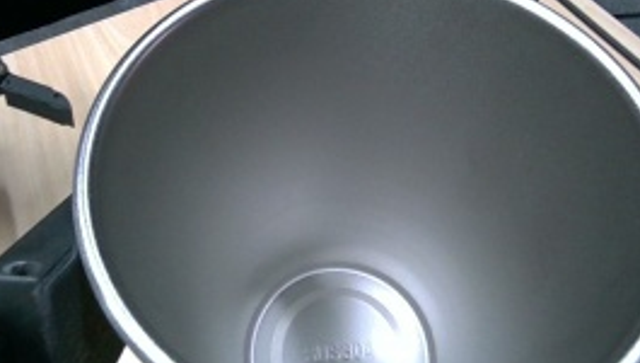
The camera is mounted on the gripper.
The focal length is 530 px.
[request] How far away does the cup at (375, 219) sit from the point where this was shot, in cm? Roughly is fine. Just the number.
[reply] 12
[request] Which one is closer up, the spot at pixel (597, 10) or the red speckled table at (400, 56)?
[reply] not in this picture
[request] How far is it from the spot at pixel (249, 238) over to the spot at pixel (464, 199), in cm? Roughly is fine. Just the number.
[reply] 4
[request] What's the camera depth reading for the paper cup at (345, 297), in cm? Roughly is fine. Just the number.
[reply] not in frame
